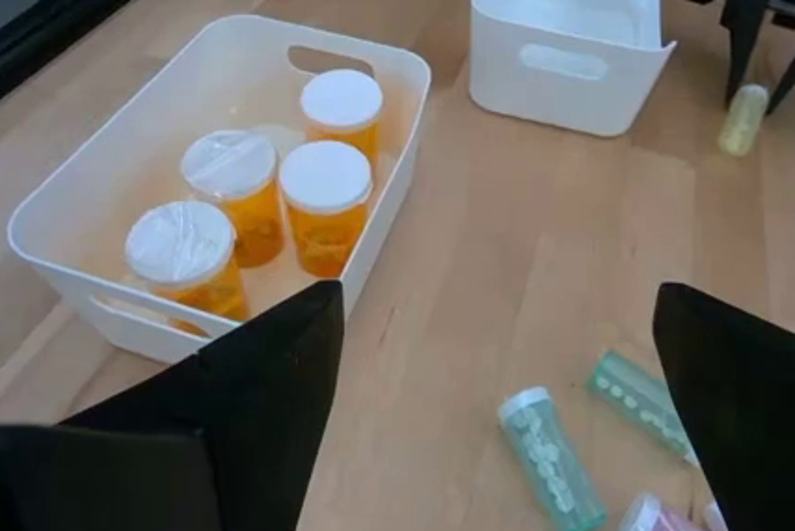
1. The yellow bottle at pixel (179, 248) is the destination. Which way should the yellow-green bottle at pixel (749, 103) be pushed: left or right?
left
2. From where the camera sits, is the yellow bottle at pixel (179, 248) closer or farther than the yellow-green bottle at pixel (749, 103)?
closer
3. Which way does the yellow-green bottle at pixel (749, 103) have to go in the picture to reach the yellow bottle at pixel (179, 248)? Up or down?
down
